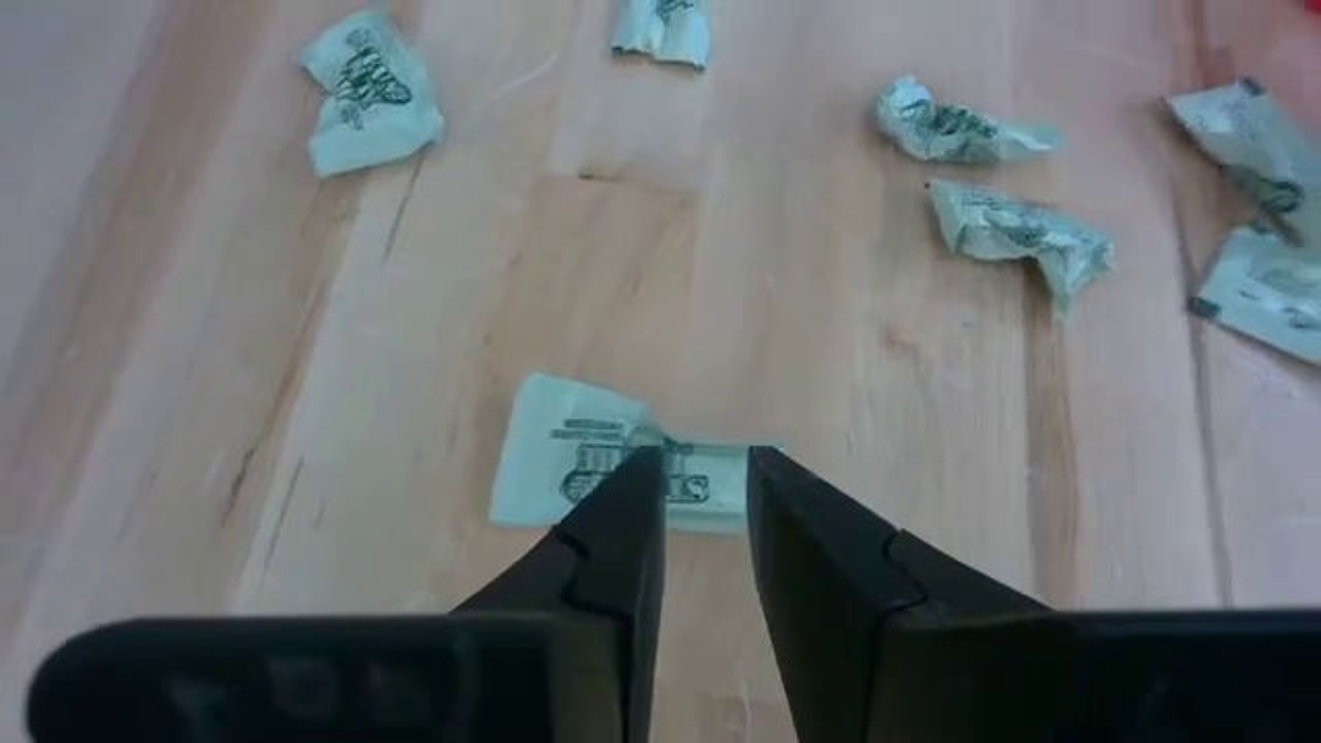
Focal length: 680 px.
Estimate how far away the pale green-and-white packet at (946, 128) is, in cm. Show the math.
True size ≈ 4.2 cm
Endpoints: (874, 103), (1026, 157)
Size in the image = sqrt((1026 - 874)^2 + (157 - 103)^2) = 161 px
Depth = focal length * true size / size in the image = 680 * 4.2 / 161 = 17.7 cm
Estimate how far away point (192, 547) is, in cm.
15.0
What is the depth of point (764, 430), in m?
0.162
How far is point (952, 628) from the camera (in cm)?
4.8
